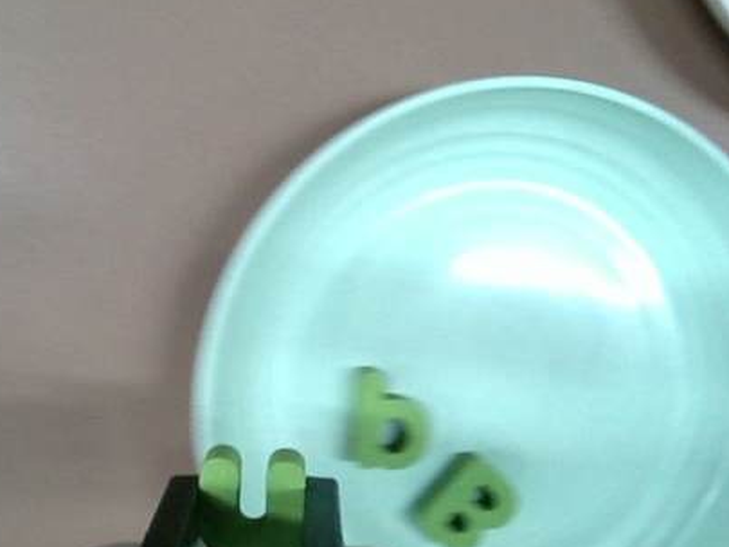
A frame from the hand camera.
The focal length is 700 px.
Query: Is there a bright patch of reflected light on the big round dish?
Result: Yes, light is shining off the inside of the dish.
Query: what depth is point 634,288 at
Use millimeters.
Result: 248 millimetres
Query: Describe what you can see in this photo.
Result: A round, pale mint-green plate sits on a brownish surface, with a green lowercase b and a green capital B lying on it. At the bottom left, dark gripper jaws are around a green piece with two rounded prongs. A bit of a pale, curved edge shows in the top right corner.
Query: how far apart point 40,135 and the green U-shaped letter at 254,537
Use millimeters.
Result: 145 millimetres
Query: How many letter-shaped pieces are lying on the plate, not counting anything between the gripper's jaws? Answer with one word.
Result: Two
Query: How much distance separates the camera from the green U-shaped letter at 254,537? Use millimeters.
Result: 142 millimetres
